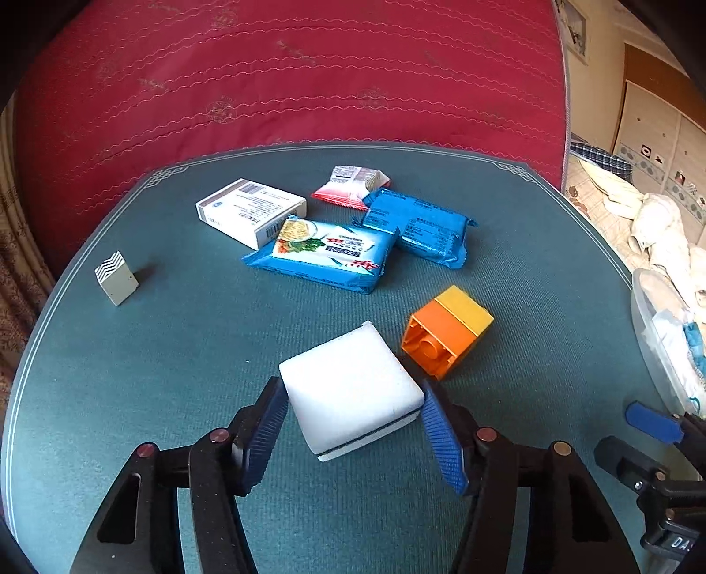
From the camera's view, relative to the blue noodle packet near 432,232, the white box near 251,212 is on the left.
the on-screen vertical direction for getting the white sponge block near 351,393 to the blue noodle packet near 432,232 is up
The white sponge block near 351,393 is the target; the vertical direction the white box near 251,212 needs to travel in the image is down.
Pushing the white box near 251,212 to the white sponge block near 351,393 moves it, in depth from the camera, closer
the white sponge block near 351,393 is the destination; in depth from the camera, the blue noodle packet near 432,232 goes closer
